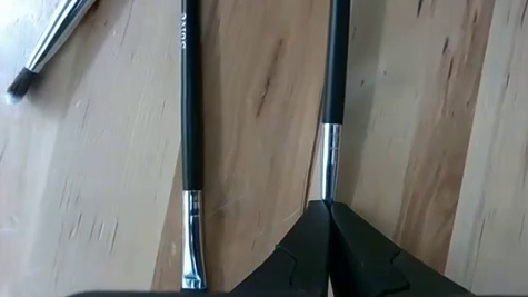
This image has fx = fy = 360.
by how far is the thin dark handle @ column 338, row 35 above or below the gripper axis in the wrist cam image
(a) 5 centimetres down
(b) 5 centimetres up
(b)
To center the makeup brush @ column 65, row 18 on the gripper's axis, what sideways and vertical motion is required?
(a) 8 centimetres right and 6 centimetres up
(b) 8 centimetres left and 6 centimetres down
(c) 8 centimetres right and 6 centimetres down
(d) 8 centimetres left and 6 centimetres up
(d)
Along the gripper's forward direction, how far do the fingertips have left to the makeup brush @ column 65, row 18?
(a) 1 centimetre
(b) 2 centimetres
(b)
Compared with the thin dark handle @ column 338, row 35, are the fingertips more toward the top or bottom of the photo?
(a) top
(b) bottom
(b)
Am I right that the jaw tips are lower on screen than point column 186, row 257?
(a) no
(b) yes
(a)
